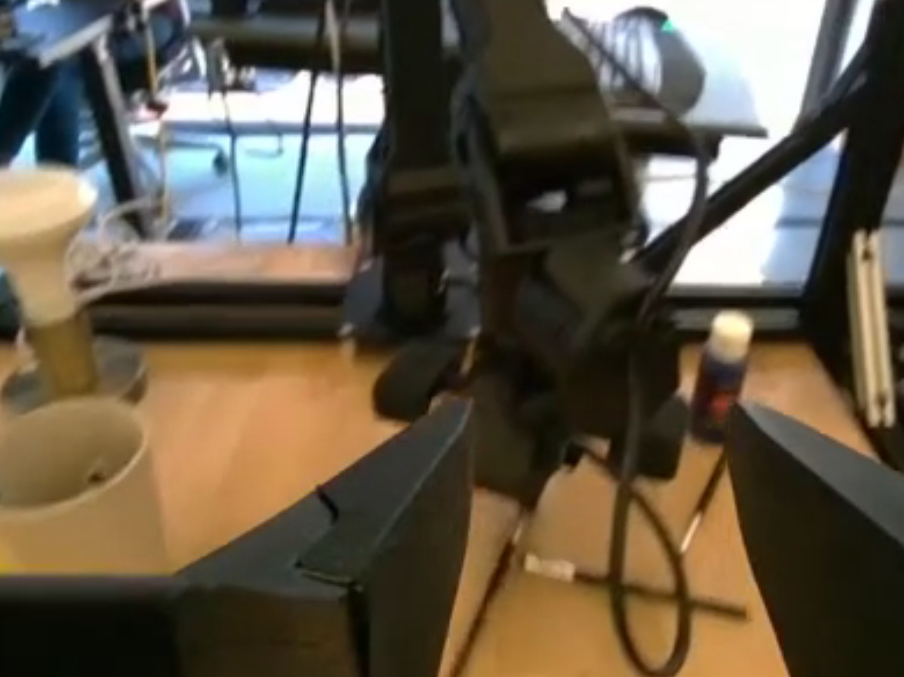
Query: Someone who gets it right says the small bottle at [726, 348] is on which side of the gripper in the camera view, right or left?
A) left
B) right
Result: B
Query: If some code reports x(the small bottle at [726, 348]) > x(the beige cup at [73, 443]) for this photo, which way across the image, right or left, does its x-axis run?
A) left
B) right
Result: B
